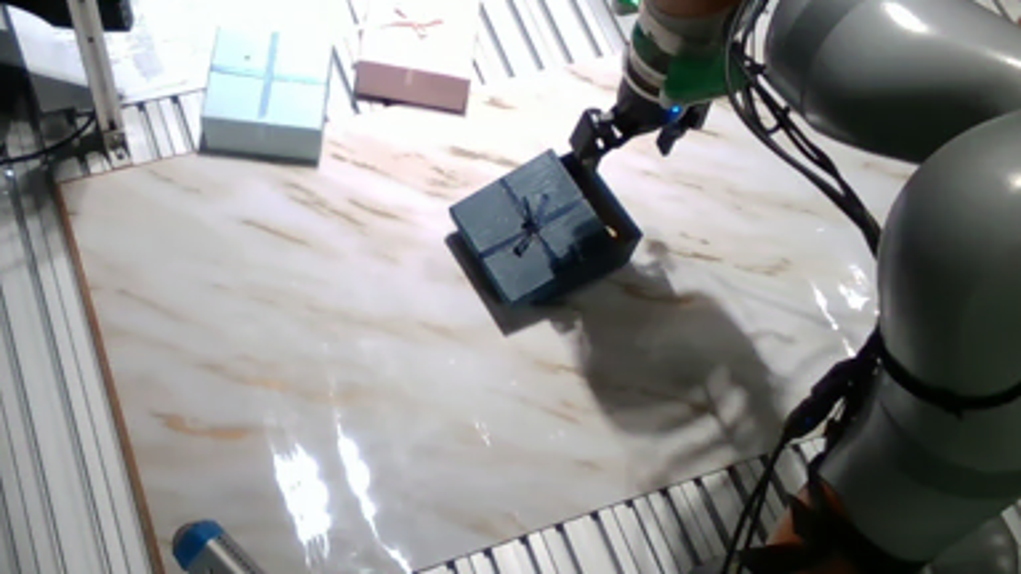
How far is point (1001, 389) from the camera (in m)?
0.778
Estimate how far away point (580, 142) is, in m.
1.276
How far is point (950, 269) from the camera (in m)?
0.717
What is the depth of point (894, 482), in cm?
88.8
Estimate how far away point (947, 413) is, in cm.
81.7
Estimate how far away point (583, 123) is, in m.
1.253
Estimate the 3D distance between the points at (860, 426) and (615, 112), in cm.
45.5
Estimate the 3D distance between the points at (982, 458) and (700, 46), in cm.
44.9
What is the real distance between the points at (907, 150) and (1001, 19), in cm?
10.4
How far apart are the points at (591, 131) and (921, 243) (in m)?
0.548
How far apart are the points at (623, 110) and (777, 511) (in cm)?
44.8
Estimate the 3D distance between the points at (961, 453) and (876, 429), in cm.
7.1
